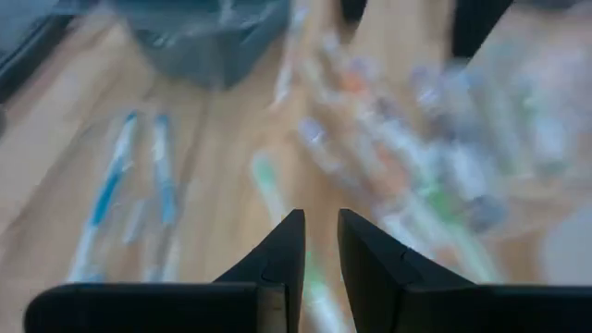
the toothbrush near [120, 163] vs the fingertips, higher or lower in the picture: higher
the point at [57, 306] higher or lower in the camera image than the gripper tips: lower
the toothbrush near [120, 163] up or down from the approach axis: down
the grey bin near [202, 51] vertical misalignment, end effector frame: up 64 millimetres
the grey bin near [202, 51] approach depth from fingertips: 205 millimetres
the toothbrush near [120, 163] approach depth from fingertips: 156 millimetres
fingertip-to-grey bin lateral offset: left 101 millimetres
